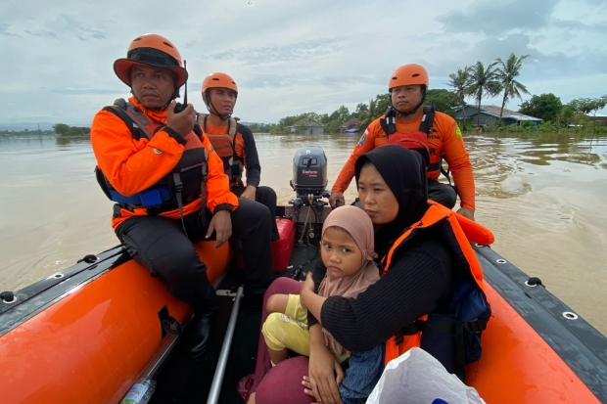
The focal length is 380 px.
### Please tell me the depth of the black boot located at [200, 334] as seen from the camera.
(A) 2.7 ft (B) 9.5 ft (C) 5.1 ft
(C)

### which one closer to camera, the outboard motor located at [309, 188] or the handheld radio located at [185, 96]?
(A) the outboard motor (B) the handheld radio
(B)

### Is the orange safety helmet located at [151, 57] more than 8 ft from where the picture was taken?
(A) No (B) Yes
(A)

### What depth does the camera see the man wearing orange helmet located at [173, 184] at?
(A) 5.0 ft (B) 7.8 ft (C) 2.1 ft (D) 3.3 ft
(A)

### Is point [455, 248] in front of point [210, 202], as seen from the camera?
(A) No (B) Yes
(B)

